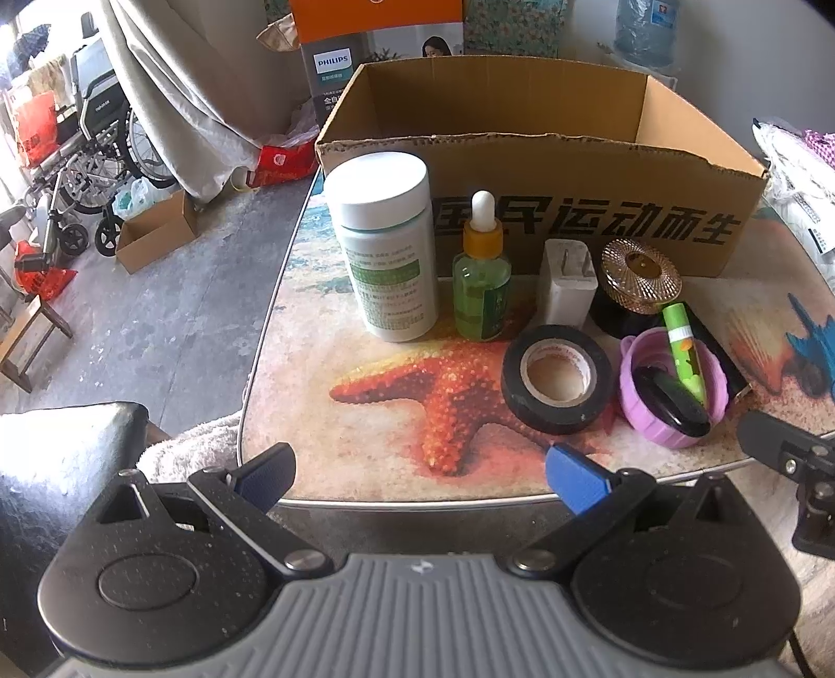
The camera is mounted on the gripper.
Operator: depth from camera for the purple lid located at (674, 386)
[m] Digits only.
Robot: 0.186
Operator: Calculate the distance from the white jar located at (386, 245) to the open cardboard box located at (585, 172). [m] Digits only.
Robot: 0.126
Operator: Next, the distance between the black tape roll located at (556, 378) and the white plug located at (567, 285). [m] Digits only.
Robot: 0.056
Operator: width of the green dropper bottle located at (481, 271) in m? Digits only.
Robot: 0.032
